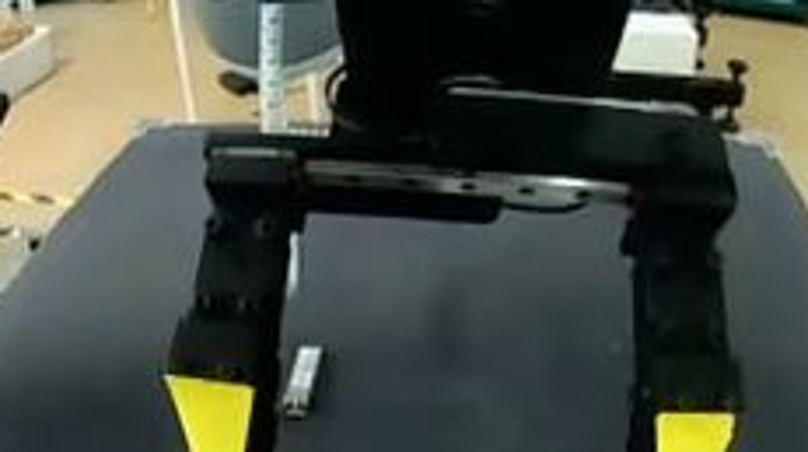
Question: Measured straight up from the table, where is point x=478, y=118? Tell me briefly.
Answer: Its height is 253 mm.

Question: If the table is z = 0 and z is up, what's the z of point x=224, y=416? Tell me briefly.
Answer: It's 215 mm up.

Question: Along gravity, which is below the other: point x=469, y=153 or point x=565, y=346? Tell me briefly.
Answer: Point x=565, y=346 is lower.

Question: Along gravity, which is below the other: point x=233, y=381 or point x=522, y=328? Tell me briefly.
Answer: Point x=522, y=328 is lower.

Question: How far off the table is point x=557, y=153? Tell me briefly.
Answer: Its height is 246 mm.

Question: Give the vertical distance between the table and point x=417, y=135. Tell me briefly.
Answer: It's 247 mm up.

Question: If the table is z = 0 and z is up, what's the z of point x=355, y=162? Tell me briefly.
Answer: Its height is 242 mm.

